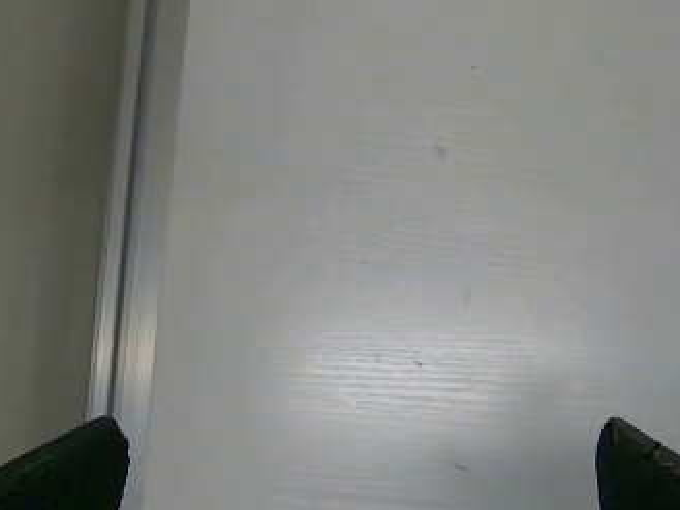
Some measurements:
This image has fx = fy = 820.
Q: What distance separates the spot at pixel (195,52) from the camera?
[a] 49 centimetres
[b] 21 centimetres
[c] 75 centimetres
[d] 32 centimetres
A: [a]
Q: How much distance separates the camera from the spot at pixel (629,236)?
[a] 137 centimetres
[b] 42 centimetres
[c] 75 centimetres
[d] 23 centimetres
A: [b]
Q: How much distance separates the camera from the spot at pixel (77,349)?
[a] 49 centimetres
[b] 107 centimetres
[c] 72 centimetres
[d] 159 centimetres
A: [a]
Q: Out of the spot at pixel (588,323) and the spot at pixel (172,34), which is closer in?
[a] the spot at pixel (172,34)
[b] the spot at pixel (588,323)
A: [b]
